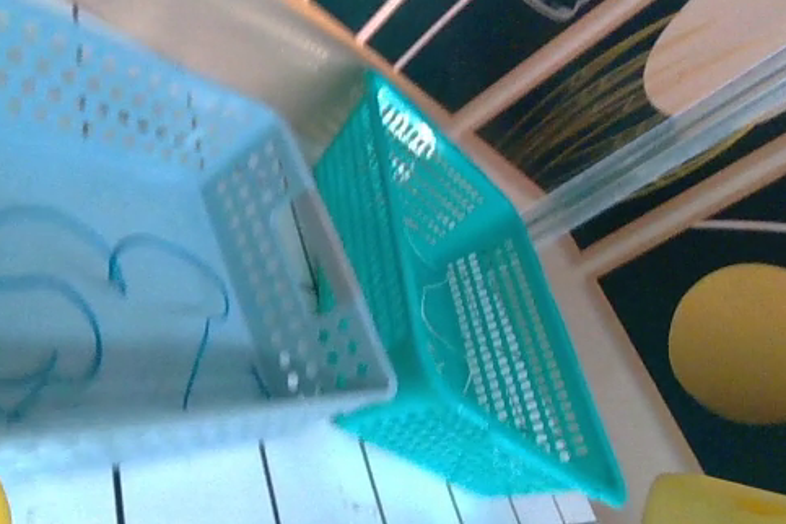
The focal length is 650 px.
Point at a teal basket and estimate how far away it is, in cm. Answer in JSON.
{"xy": [467, 290], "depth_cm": 67.3}
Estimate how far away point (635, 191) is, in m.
0.827
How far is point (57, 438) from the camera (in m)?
0.201
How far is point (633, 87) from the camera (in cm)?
71.8
